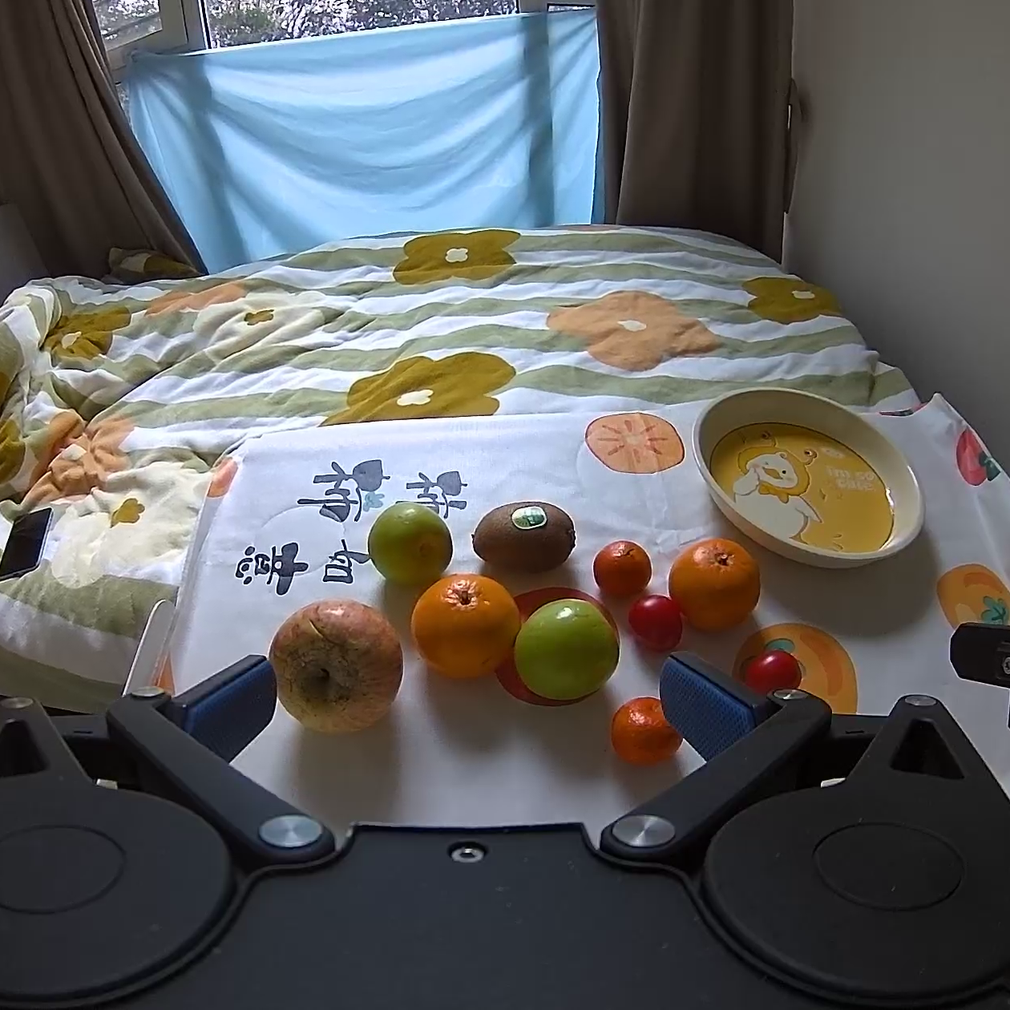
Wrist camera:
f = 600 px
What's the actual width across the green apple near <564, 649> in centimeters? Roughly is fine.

Measured across, the green apple near <564, 649> comes to 6 cm.

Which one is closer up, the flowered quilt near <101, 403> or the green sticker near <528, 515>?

Comparing the flowered quilt near <101, 403> with the green sticker near <528, 515>, the nearer to the camera is the green sticker.

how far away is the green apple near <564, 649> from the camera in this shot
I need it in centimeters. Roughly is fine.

In this image, the depth of the green apple near <564, 649> is roughly 30 cm.

